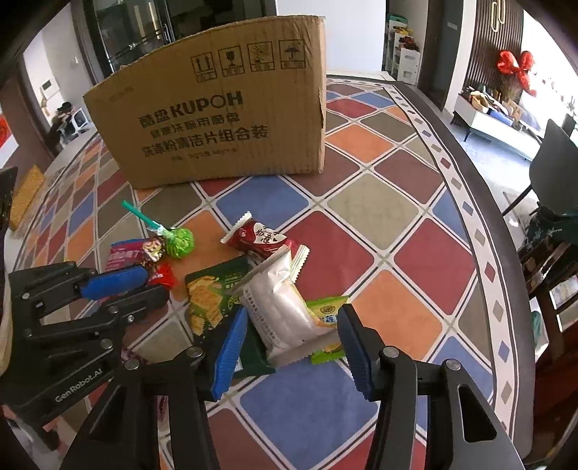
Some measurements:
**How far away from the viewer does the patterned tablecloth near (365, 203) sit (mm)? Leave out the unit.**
190

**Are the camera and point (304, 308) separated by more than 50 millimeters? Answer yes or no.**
Yes.

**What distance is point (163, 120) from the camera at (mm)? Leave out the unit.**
146

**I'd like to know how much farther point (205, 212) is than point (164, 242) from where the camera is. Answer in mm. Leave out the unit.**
27

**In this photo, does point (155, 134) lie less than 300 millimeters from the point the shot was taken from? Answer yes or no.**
Yes.

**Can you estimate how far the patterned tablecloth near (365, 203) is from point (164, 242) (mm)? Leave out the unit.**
182

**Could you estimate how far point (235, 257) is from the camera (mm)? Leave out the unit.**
169

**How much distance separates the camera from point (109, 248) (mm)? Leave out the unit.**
189

